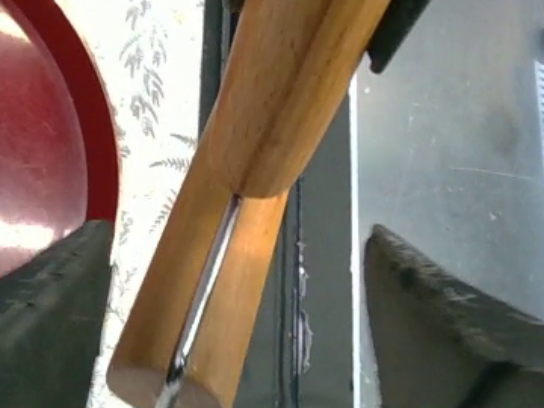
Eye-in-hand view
Of pixel x=364, y=375 and pixel x=464, y=312, the one sitting further away is pixel x=364, y=375.
The segment joining pixel x=494, y=399 and pixel x=464, y=312 has a length of 0.02 meters.
The camera is separated from pixel x=398, y=103 by 0.60 meters.
For pixel x=238, y=154 versus pixel x=494, y=399, the deeper object is pixel x=238, y=154.
Between pixel x=14, y=83 and pixel x=2, y=296, the object deeper in the scene is pixel x=14, y=83.
Pixel x=364, y=375 and pixel x=14, y=83 are 0.34 meters apart.
